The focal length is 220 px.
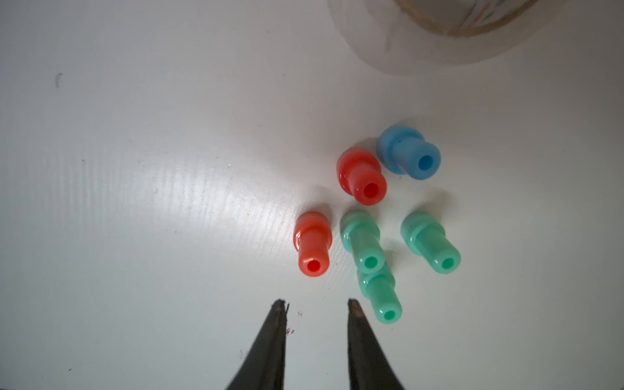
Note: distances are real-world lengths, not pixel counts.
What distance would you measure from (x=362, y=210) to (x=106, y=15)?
17.2 cm

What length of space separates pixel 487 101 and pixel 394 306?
138 mm

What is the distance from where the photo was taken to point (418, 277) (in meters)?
0.186

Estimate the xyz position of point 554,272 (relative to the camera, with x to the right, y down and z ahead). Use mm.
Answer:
(219, 70, 201)

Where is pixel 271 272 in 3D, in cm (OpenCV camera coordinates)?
(-3.5, 5.9, 16.8)

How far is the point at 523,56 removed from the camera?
0.135m

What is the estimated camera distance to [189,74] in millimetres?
119

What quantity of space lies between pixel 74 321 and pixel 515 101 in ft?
1.137

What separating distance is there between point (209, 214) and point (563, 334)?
37.2cm

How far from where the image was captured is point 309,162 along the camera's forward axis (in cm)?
14.2

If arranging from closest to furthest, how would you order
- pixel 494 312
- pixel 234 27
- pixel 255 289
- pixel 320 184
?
pixel 234 27 → pixel 320 184 → pixel 255 289 → pixel 494 312

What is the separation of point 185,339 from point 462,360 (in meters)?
0.273

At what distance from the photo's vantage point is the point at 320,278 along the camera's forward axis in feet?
0.575

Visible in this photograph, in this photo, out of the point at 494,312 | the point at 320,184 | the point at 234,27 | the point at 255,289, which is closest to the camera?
the point at 234,27

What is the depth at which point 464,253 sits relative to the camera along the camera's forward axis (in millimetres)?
183

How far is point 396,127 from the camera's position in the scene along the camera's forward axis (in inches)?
5.26

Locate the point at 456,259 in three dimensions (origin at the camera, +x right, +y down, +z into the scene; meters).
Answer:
(0.083, 0.038, 0.130)

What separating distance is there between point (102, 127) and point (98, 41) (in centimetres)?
4.1

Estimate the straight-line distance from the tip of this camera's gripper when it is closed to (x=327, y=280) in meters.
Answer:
0.083

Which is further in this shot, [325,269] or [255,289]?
[255,289]

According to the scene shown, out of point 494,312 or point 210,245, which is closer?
point 210,245

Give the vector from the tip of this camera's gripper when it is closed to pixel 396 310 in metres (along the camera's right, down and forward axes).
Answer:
(0.051, 0.021, 0.046)

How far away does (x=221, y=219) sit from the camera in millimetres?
149

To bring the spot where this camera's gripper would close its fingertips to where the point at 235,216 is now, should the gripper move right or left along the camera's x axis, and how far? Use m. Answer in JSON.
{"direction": "left", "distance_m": 0.057}

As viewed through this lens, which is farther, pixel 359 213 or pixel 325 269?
pixel 359 213

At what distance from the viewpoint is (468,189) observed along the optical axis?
162 millimetres

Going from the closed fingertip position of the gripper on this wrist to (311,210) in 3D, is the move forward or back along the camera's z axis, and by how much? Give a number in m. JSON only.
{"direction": "forward", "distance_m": 0.059}
